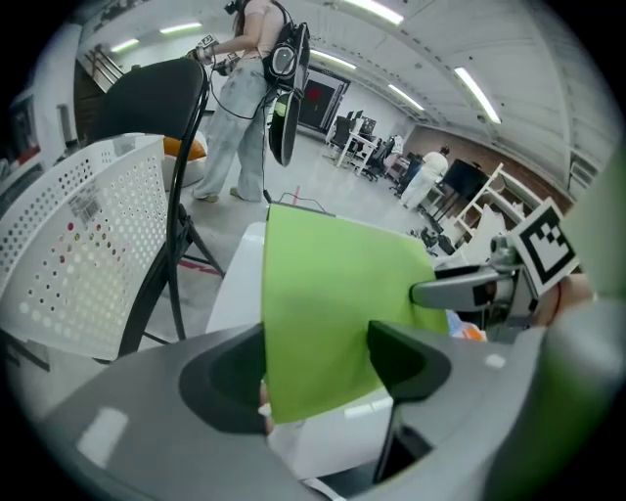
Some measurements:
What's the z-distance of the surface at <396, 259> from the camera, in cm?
~13 centimeters

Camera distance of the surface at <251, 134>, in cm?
~73 centimeters

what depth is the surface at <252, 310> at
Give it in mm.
~225 millimeters

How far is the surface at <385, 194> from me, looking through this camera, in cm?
~287 centimeters

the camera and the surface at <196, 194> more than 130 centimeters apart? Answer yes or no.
No

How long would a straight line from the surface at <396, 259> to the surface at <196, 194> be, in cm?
~125 centimeters

